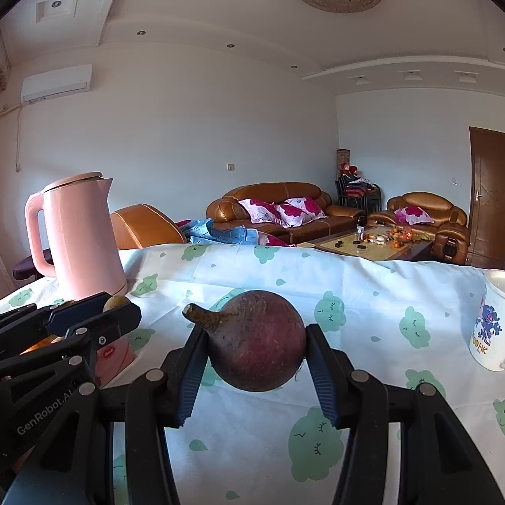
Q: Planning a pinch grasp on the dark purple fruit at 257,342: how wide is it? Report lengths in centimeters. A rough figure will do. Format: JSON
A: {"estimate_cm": 4}
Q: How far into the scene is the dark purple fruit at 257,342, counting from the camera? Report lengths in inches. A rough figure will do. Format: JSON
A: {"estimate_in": 4}
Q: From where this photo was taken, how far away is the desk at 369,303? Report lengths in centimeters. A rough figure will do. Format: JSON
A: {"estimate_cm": 30}
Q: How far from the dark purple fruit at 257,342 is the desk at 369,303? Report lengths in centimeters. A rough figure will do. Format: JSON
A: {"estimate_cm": 26}
